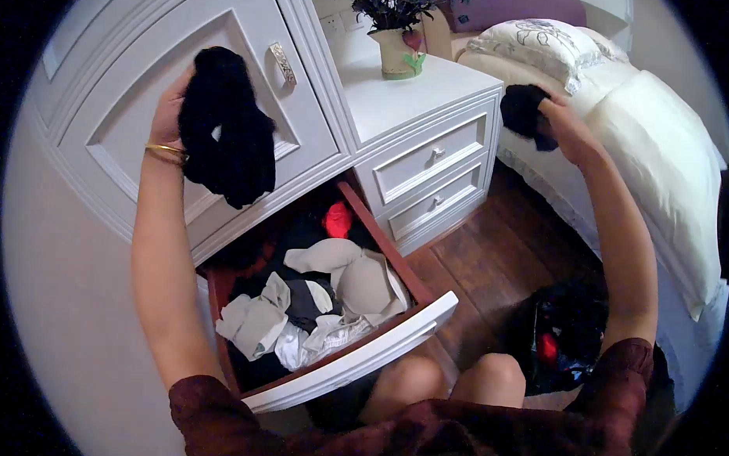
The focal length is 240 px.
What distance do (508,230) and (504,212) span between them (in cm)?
10.6

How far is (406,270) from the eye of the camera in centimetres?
40.8

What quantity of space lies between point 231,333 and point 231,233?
7.90 inches

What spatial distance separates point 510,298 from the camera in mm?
686

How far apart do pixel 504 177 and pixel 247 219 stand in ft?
3.76

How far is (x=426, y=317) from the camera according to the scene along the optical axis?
302mm

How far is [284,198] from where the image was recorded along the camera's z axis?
1.509 feet

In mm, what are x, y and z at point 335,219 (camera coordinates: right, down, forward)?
(-64, -19, 533)

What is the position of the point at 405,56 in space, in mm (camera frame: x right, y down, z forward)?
(111, -469, 529)

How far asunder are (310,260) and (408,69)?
0.56 m

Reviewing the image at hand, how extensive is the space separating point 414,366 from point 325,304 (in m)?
0.20

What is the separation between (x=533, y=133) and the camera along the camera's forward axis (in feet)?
0.95

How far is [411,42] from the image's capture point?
509 millimetres

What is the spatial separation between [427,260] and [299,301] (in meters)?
0.56

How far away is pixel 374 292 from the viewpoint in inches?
16.50

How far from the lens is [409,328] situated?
0.30m

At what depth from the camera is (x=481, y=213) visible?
37.48 inches

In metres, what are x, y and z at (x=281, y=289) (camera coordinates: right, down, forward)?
(-0.156, 0.116, 0.422)
